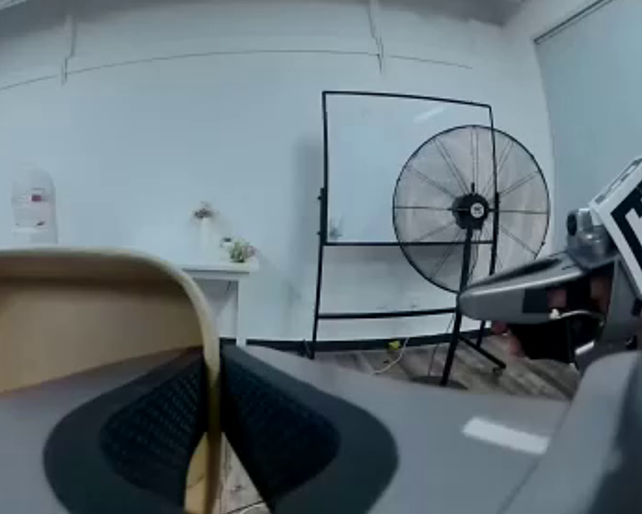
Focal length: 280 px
Input: From where the camera stands, is the spot at pixel (x=421, y=15) or the spot at pixel (x=246, y=267) closer? Answer in a sentence.
Output: The spot at pixel (x=246, y=267) sits closer.
Input: Which is closer: the spot at pixel (x=428, y=220), the spot at pixel (x=272, y=317)? Answer in a sentence.
Output: The spot at pixel (x=428, y=220) is closer to the camera.
Input: how far is it the spot at pixel (x=421, y=15) to the spot at pixel (x=428, y=220)
Answer in a sentence.
Output: The distance is about 1.94 meters.
Input: In the actual world, the spot at pixel (x=263, y=110) is how far from the spot at pixel (x=272, y=317)? Tell me briefly.
Output: ~1.48 meters
Input: Give the depth of the spot at pixel (x=0, y=135) relative to the camera. Answer in a sentence.
Output: The camera is 1.19 meters from the spot at pixel (x=0, y=135).
Input: dist the spot at pixel (x=280, y=62) to the spot at pixel (x=246, y=267)? Answer in a sentence.
Output: It's about 1.52 meters.
